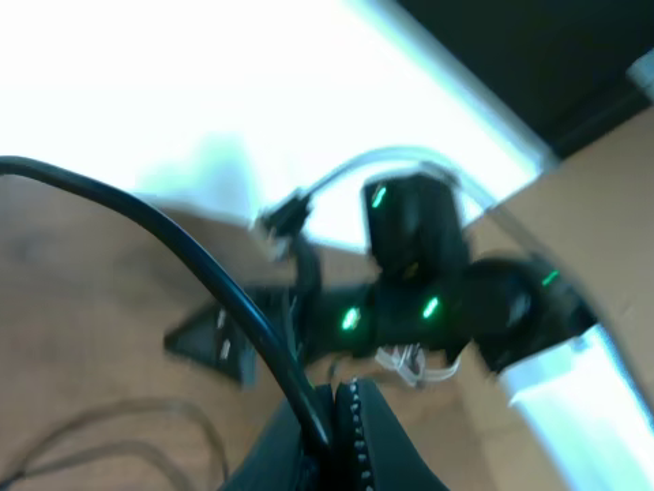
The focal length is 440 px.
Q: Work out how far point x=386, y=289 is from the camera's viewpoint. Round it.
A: Around 0.32 m.
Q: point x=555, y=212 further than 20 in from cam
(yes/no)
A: Yes.
